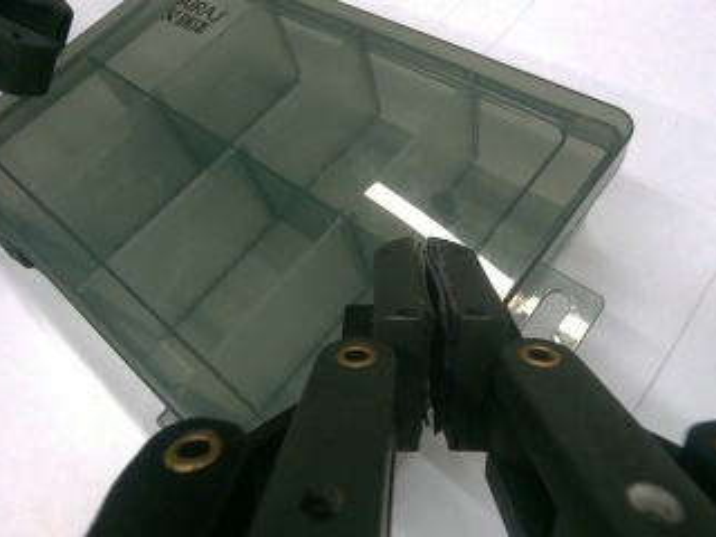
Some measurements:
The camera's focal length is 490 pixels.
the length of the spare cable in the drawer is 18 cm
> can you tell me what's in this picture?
a black robot gripper is held over a translucent plastic compartment box that's sitting on a white surface.
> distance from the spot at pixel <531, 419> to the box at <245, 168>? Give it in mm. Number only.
128
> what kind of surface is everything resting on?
a plain white surface
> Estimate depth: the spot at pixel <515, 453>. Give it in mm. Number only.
69
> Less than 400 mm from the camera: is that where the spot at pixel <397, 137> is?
yes
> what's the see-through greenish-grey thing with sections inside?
it's a plastic organizer box with divided compartments.
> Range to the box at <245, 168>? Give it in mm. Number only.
162
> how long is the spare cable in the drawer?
the spare cable is 18 cm long.
